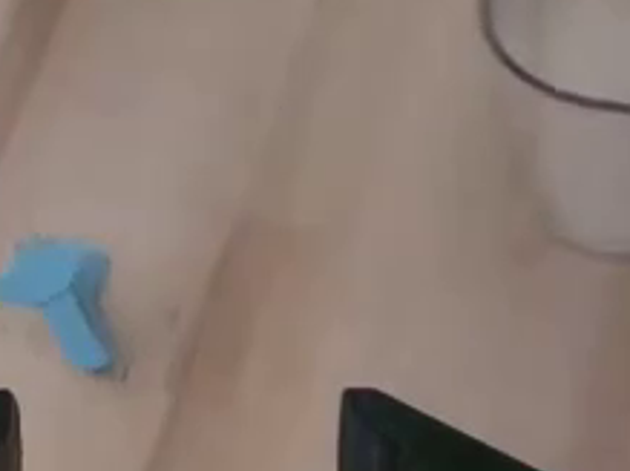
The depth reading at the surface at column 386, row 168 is 35 centimetres.
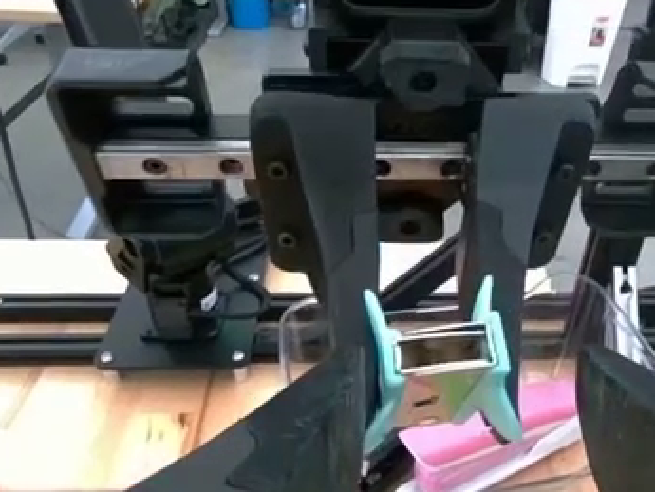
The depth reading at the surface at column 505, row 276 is 13 centimetres.
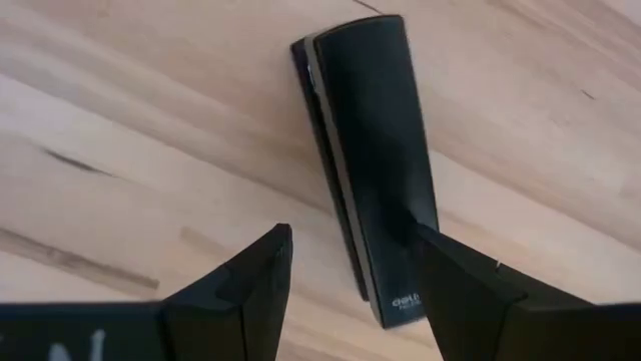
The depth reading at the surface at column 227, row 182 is 14 centimetres.
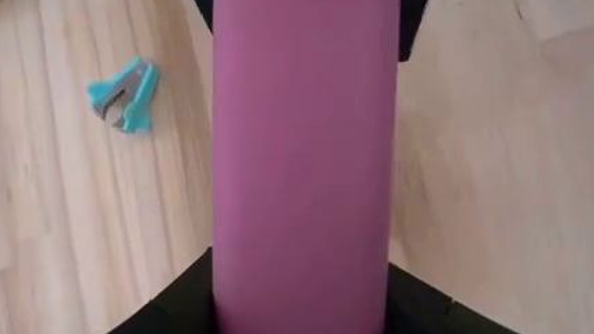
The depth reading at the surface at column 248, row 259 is 7 centimetres.
